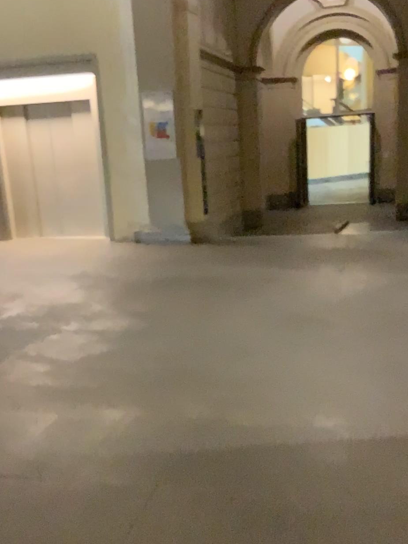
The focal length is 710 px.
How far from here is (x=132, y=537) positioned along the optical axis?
8.55 ft

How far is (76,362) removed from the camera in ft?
15.6

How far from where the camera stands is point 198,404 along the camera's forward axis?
390 cm

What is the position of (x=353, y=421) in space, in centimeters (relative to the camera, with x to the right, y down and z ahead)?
(76, 76, 356)

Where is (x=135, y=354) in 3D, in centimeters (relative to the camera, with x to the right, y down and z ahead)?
(-47, 57, 483)

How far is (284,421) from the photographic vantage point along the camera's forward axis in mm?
3612

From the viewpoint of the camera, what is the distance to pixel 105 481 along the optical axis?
3.07m

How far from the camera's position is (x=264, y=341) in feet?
16.2

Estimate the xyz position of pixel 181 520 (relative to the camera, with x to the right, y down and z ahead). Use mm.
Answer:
(-86, 966, 2702)

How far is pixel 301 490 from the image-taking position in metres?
2.88

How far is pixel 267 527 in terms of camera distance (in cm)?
261

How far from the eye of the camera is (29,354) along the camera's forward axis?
4952 mm
